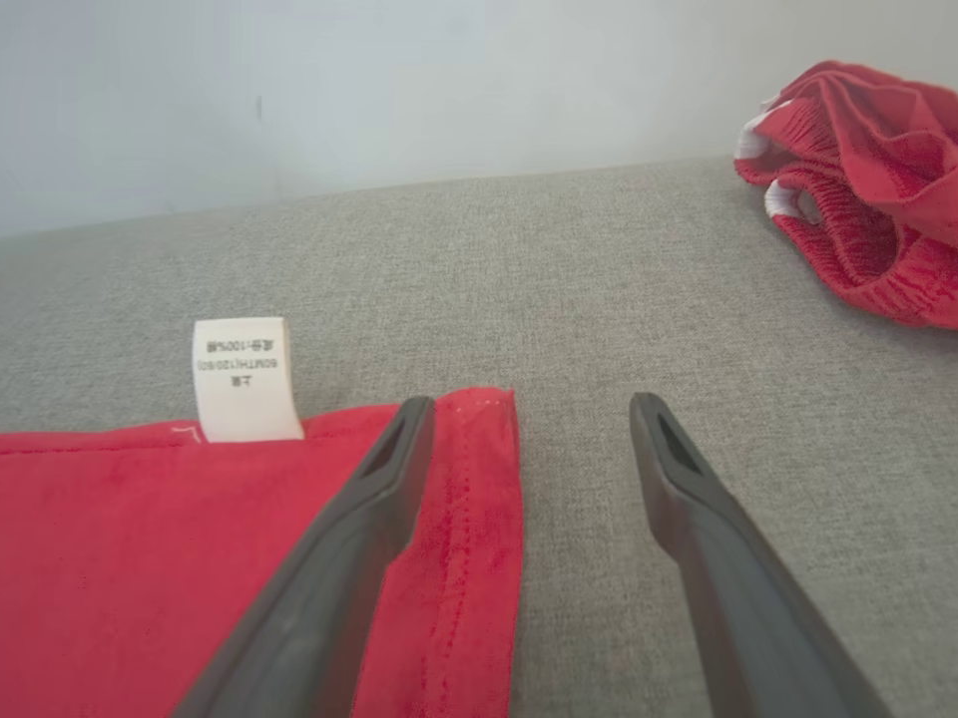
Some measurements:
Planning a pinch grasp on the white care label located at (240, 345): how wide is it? The white care label located at (240, 345): about 2.5 cm.
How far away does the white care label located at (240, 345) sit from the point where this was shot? About 12.1 cm from the camera.
